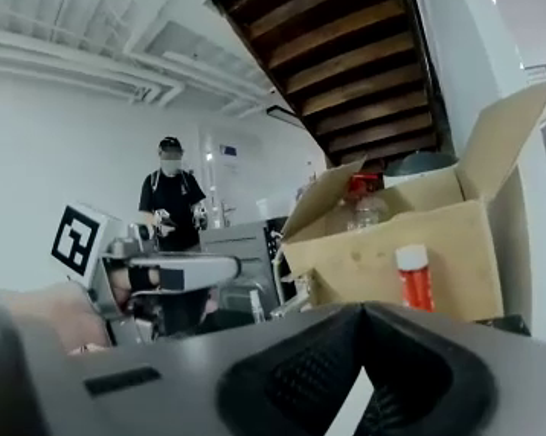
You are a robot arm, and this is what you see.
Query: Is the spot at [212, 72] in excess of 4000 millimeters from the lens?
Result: no
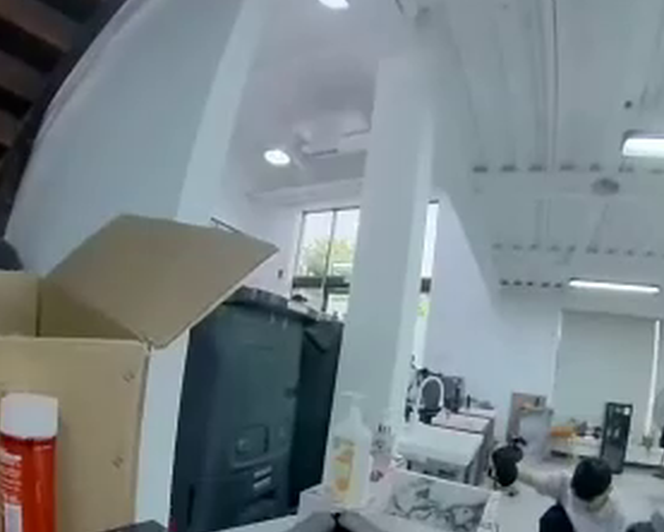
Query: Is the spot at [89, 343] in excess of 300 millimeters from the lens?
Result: yes
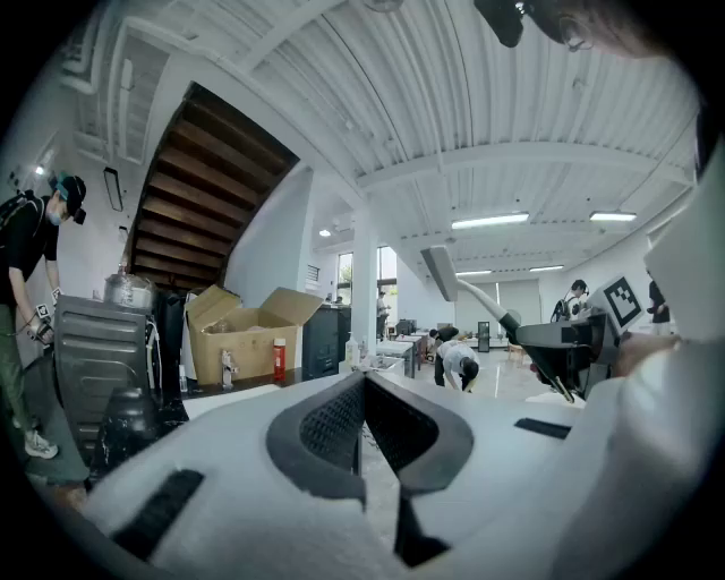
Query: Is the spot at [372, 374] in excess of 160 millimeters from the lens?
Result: no
